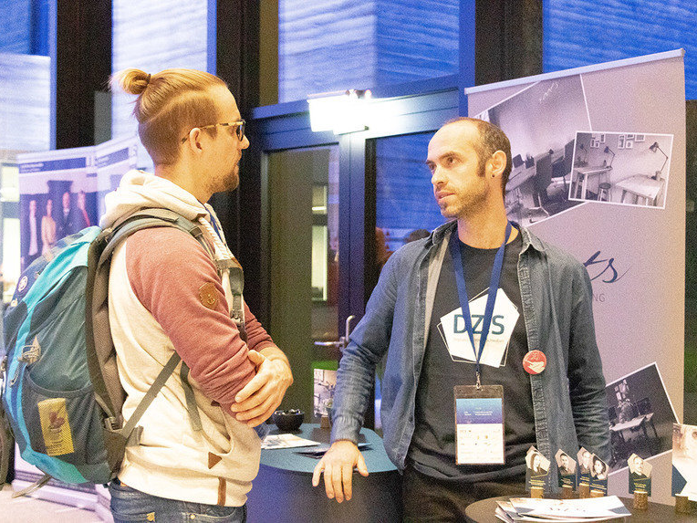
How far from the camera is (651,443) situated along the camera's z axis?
3172mm

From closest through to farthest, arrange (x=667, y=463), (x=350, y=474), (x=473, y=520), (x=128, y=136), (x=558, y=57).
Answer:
(x=473, y=520)
(x=350, y=474)
(x=667, y=463)
(x=558, y=57)
(x=128, y=136)

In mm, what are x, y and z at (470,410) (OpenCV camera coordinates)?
(313, 382, 1992)

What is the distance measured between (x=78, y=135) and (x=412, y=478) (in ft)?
15.9

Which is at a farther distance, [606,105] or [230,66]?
[230,66]

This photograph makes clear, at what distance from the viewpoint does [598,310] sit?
10.8 feet

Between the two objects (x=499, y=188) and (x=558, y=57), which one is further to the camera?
(x=558, y=57)

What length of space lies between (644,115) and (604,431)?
156 cm

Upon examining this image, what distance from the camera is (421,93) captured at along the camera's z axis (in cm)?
432

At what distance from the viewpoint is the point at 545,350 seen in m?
2.08

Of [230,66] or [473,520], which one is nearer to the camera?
[473,520]

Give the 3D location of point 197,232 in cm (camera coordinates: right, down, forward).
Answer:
(-27, -5, 141)

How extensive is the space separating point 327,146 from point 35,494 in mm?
3076

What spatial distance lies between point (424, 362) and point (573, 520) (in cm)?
69

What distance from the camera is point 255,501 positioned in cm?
268

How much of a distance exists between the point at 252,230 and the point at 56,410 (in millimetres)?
4076

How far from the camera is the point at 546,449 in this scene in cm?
200

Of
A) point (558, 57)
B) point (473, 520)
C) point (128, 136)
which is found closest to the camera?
point (473, 520)

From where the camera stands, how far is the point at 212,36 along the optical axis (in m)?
5.32

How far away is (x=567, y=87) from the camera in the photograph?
3.37 m

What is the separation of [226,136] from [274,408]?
531 millimetres

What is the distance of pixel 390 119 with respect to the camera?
450 cm

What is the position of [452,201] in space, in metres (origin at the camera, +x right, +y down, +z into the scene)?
(0.29, -0.17, 2.17)
